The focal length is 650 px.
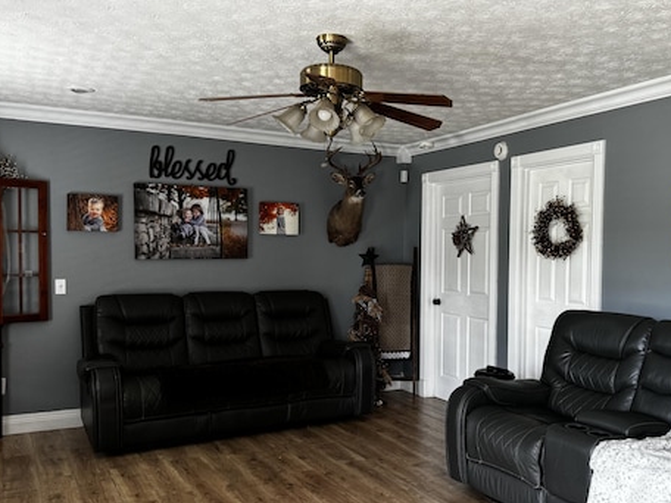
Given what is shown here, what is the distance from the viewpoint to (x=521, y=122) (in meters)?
5.14

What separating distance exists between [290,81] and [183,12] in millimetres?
1247

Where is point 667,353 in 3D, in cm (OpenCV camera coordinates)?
(182, 56, 345)

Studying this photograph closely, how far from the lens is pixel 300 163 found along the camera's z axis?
20.7 ft

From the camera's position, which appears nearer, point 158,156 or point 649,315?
point 649,315

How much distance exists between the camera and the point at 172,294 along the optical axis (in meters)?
5.55

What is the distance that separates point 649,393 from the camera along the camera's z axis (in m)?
3.46

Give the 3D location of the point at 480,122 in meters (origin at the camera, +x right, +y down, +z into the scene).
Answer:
(1.21, -1.07, 5.39)

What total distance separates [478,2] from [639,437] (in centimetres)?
217

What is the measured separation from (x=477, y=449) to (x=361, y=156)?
372 cm

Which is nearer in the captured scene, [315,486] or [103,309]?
[315,486]

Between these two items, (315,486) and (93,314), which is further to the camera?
(93,314)

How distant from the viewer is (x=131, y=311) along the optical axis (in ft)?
17.3

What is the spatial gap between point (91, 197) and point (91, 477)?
2288mm

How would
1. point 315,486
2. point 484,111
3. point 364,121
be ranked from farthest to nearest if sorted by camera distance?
point 484,111 → point 315,486 → point 364,121

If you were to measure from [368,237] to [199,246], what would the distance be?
171cm

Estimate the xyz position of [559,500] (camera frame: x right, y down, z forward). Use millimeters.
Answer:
(1106, 1230, 3113)

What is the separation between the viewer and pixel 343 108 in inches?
126

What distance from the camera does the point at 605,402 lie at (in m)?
3.63

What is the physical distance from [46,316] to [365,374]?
2553 mm

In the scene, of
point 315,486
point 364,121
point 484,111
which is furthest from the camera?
point 484,111

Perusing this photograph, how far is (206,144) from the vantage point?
19.3ft

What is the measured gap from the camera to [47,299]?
527 cm
